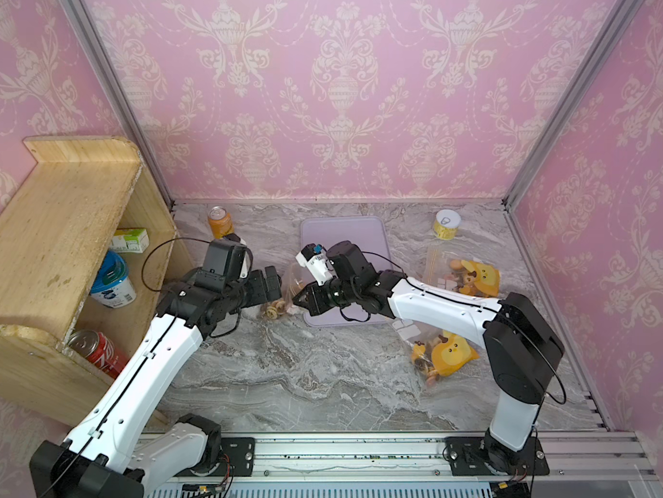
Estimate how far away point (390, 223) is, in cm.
117.0
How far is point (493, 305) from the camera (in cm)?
51.3
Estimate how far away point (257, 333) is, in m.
0.934
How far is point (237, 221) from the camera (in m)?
1.180
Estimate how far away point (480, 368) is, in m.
0.877
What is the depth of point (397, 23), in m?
0.826
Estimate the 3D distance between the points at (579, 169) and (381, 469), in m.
0.890
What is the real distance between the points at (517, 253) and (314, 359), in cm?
69.9
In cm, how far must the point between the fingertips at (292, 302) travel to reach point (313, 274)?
10.7
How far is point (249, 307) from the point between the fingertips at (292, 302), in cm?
16.3
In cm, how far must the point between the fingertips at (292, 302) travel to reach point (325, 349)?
17.1
